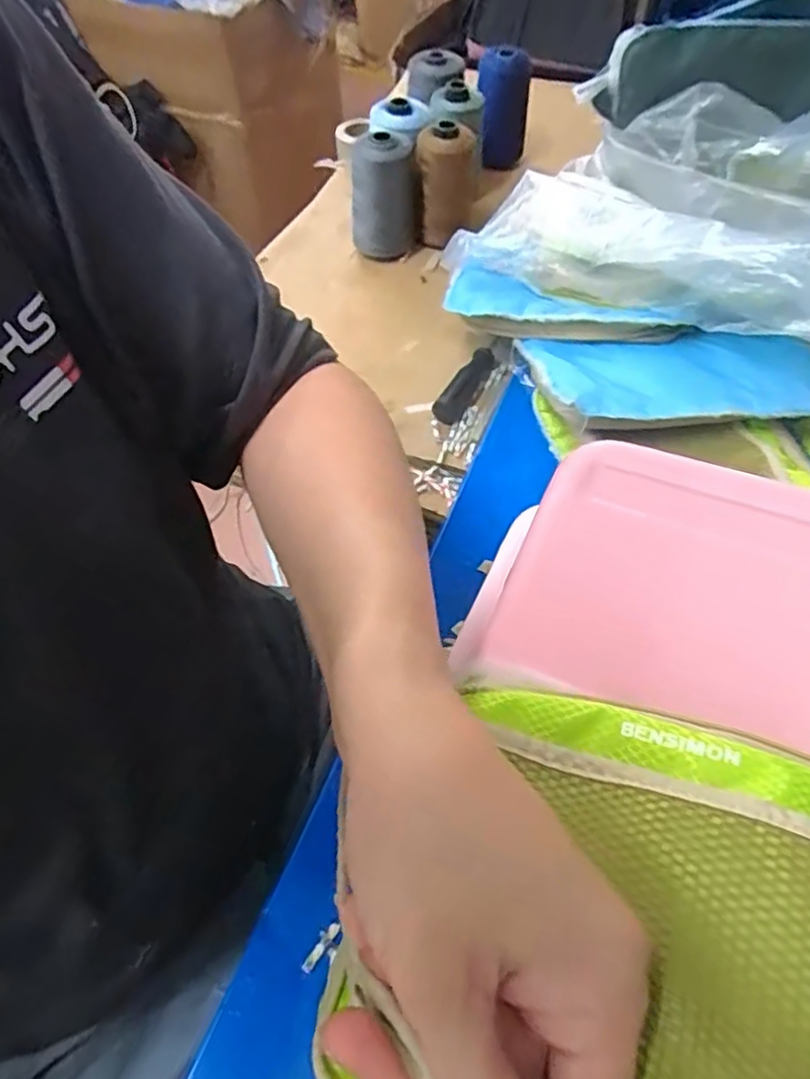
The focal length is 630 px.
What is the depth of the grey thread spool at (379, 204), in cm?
67.4
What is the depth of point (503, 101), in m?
0.73
